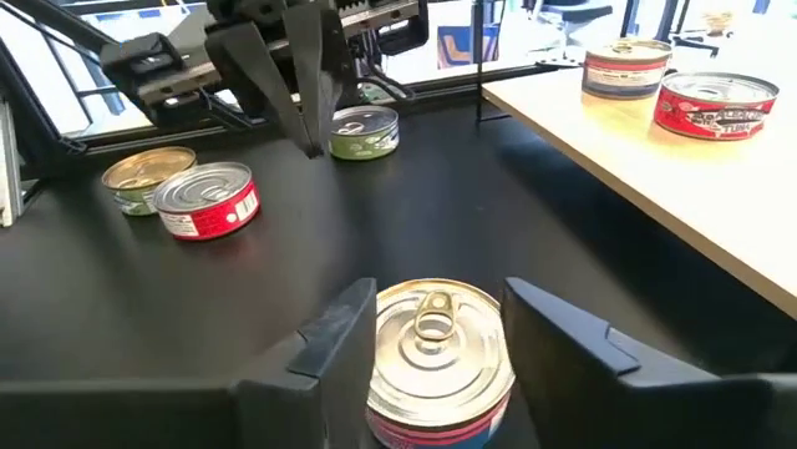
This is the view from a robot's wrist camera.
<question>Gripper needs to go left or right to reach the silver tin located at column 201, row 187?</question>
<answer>left</answer>
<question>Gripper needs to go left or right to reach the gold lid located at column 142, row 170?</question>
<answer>left</answer>
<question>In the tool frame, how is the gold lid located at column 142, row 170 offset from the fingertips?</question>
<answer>left by 0.272 m, down by 0.031 m, forward by 0.294 m</answer>
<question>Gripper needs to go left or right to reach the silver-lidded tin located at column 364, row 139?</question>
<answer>left</answer>
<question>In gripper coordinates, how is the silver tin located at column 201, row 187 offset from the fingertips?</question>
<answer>left by 0.192 m, down by 0.036 m, forward by 0.247 m</answer>
